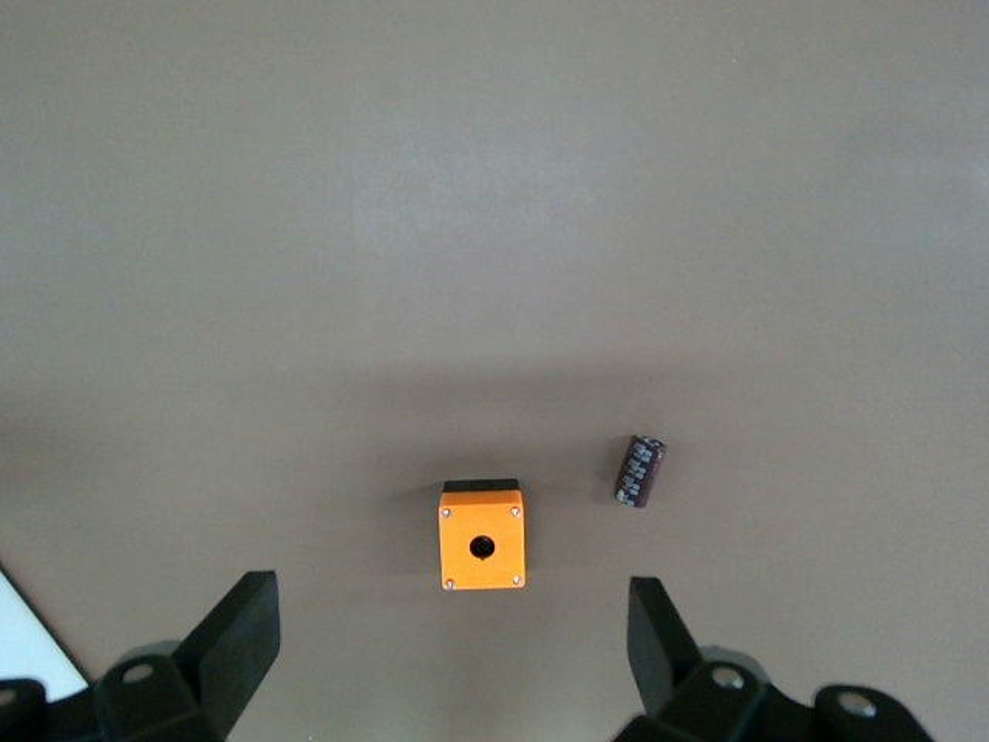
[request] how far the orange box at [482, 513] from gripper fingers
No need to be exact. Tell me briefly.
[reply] The gap from the gripper tips to the orange box at [482, 513] is around 14in.
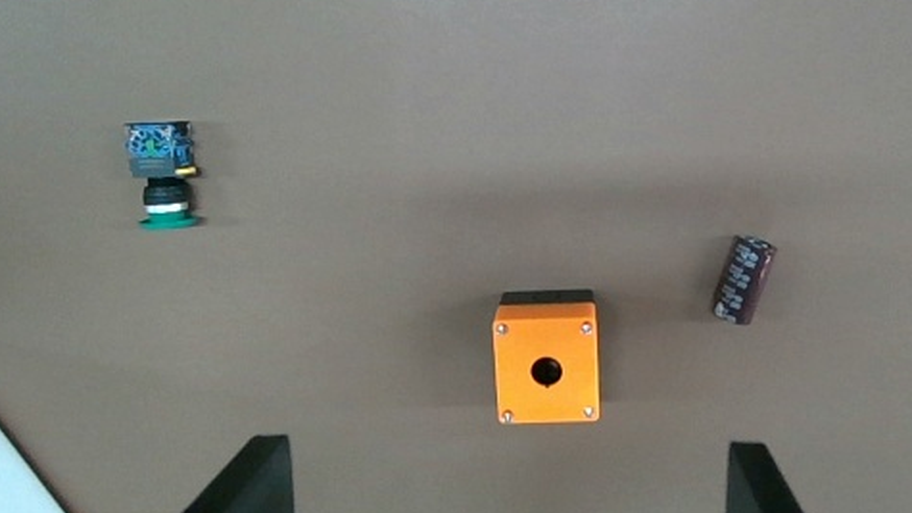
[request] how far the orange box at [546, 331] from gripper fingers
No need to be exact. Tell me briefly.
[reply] The gap from the gripper tips to the orange box at [546, 331] is around 14in.
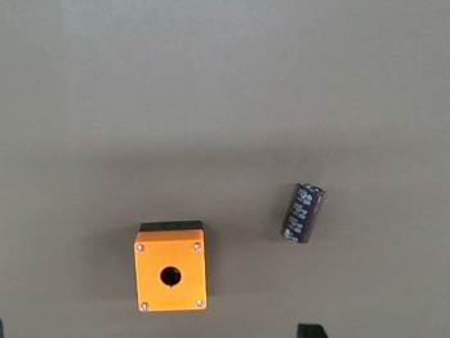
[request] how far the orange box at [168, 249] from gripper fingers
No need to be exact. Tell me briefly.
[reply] The gap from the gripper tips to the orange box at [168, 249] is around 14in.
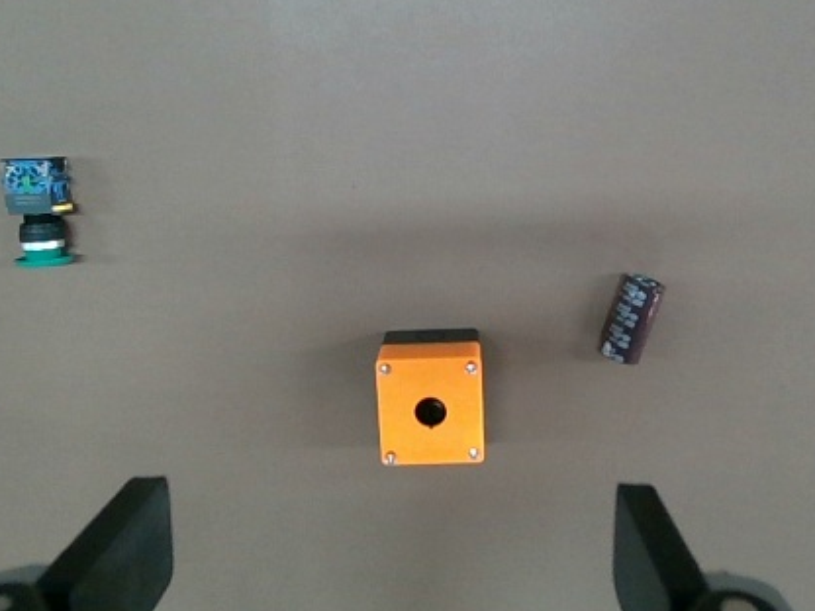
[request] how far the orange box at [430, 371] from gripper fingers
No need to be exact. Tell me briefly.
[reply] The gap from the gripper tips to the orange box at [430, 371] is around 14in.
